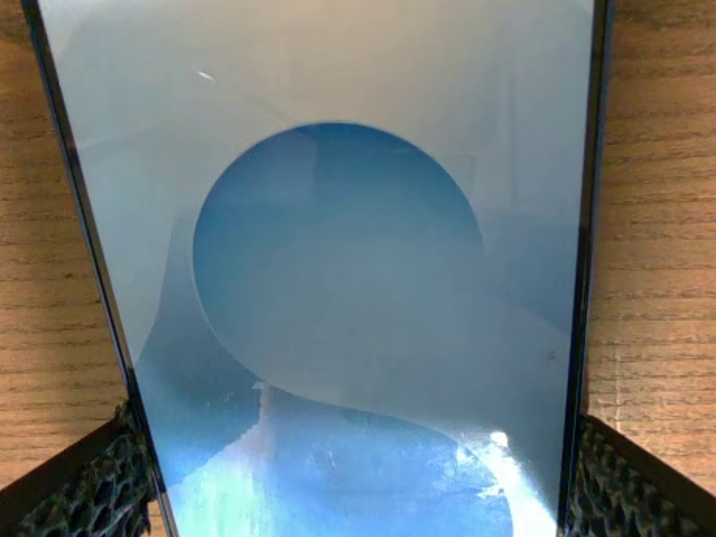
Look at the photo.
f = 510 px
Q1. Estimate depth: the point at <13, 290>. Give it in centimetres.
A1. 8.9 centimetres.

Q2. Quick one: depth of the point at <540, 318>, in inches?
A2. 3.4 inches.

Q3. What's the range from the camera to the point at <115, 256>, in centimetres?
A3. 8.5 centimetres.

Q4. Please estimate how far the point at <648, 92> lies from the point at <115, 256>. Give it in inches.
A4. 3.5 inches.

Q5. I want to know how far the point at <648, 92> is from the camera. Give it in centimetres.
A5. 7.5 centimetres.

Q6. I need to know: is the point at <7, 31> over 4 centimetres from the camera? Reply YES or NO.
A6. YES.

